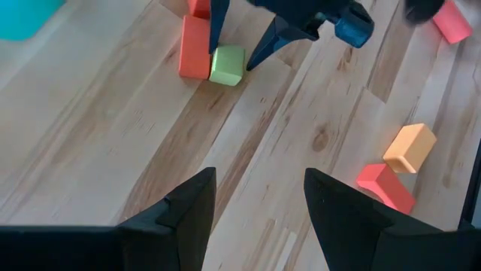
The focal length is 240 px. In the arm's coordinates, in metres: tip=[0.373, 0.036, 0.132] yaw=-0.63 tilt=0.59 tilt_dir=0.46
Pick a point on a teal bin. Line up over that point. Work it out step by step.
Teal bin: at (25, 14)
Spot straight below the gripper: (211, 180)
Gap right in the picture ≈ -0.157 m
Gap up in the picture ≈ 0.133 m
Picture right, in the arm's axes = (cos(yaw), sin(yaw)) = (cos(-0.63), sin(-0.63)) = (0.808, -0.589)
Picture up, in the arm's axes = (-sin(yaw), cos(yaw)) = (0.589, 0.808)
Move = gap right * picture right + gap up * picture up = -0.157 * (0.808, -0.589) + 0.133 * (0.589, 0.808) = (-0.049, 0.200) m
Goal = tip + move = (0.373, 0.036) + (-0.049, 0.200) = (0.324, 0.236) m
Length of the move = sqrt((-0.049)^2 + 0.200^2) = 0.206 m
Lined up to begin with (within 0.02 m)? 0.206 >= 0.02, so no
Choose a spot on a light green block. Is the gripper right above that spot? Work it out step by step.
Light green block: at (229, 53)
Spot straight below the gripper: (211, 180)
Gap right in the picture ≈ 0.011 m
Gap up in the picture ≈ 0.122 m
Picture right, in the arm's axes = (cos(yaw), sin(yaw)) = (cos(-0.63), sin(-0.63)) = (0.808, -0.589)
Picture up, in the arm's axes = (-sin(yaw), cos(yaw)) = (0.589, 0.808)
Move = gap right * picture right + gap up * picture up = 0.011 * (0.808, -0.589) + 0.122 * (0.589, 0.808) = (0.081, 0.092) m
Goal = tip + move = (0.373, 0.036) + (0.081, 0.092) = (0.454, 0.128) m
Length of the move = sqrt(0.081^2 + 0.092^2) = 0.123 m
Lined up (within 0.02 m)? 0.123 >= 0.02, so no
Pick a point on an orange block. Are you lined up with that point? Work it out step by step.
Orange block: at (194, 63)
Spot straight below the gripper: (211, 180)
Gap right in the picture ≈ -0.021 m
Gap up in the picture ≈ 0.114 m
Picture right, in the arm's axes = (cos(yaw), sin(yaw)) = (cos(-0.63), sin(-0.63)) = (0.808, -0.589)
Picture up, in the arm's axes = (-sin(yaw), cos(yaw)) = (0.589, 0.808)
Move = gap right * picture right + gap up * picture up = -0.021 * (0.808, -0.589) + 0.114 * (0.589, 0.808) = (0.050, 0.104) m
Goal = tip + move = (0.373, 0.036) + (0.050, 0.104) = (0.423, 0.140) m
Length of the move = sqrt(0.050^2 + 0.104^2) = 0.115 m
Lined up (within 0.02 m)? 0.115 >= 0.02, so no
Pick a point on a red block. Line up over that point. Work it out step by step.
Red block: at (378, 180)
Spot straight below the gripper: (211, 180)
Gap right in the picture ≈ 0.183 m
Gap up in the picture ≈ -0.001 m
Picture right, in the arm's axes = (cos(yaw), sin(yaw)) = (cos(-0.63), sin(-0.63)) = (0.808, -0.589)
Picture up, in the arm's axes = (-sin(yaw), cos(yaw)) = (0.589, 0.808)
Move = gap right * picture right + gap up * picture up = 0.183 * (0.808, -0.589) + (-0.001) * (0.589, 0.808) = (0.147, -0.109) m
Goal = tip + move = (0.373, 0.036) + (0.147, -0.109) = (0.520, -0.073) m
Length of the move = sqrt(0.147^2 + (-0.109)^2) = 0.183 m
Lined up to begin with (within 0.02 m)? 0.183 >= 0.02, so no
